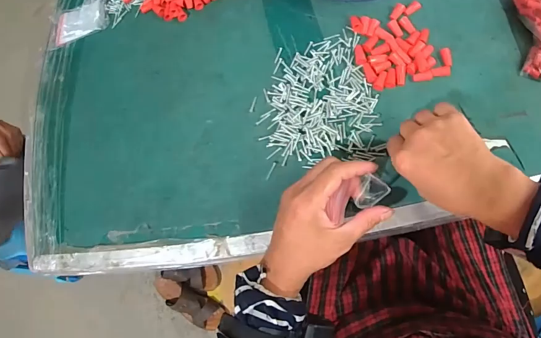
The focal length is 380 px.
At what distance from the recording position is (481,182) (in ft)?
0.834

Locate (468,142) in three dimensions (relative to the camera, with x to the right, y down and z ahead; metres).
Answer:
(0.159, -0.021, 0.276)

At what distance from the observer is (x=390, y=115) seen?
39.1 centimetres

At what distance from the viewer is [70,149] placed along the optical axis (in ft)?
1.494

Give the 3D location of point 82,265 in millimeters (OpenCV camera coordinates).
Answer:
(-238, 115, 414)

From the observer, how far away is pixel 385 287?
0.469 m

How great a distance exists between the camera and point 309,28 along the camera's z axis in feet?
1.422

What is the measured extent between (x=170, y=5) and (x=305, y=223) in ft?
1.108

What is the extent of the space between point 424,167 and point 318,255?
0.390 ft

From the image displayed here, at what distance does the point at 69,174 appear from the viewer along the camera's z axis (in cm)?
45.1

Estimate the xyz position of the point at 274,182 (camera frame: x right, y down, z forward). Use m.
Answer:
(0.004, 0.014, 0.401)

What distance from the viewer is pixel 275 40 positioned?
0.436 m

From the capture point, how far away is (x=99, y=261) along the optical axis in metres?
0.415

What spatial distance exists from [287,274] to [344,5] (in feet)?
1.048

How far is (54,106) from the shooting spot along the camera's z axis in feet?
1.567
